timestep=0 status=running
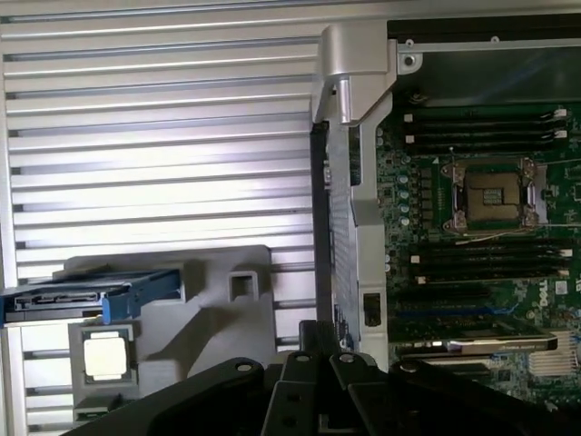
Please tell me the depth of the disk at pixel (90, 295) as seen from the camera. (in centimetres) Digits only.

23.0

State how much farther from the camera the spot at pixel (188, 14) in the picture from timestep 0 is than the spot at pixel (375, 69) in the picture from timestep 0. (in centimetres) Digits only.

16.6

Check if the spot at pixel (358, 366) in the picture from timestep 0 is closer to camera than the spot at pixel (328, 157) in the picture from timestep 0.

Yes.

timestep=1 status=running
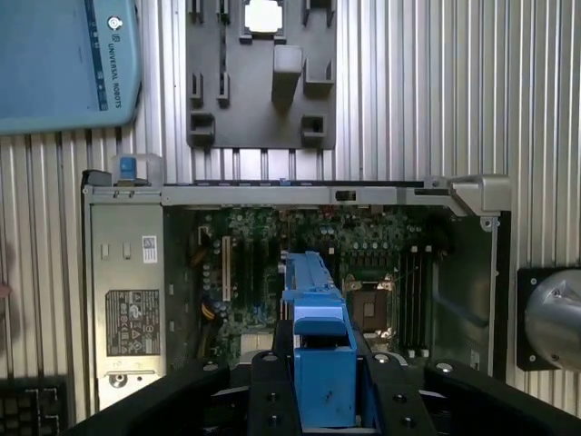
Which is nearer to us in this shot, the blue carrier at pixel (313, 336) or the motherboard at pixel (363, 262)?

blue carrier

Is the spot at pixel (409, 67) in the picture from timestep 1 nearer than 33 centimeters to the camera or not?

No.

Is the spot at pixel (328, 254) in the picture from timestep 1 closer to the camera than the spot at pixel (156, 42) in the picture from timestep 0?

No.

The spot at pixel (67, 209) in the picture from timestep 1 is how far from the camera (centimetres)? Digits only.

49.0

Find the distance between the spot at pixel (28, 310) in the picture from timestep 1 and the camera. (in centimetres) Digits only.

49.7

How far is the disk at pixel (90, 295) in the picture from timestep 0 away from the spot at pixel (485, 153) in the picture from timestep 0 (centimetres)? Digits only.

36.8

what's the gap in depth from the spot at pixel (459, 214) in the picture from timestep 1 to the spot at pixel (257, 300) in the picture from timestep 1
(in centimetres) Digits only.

12.6

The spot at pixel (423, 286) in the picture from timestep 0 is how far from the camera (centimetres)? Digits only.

35.7

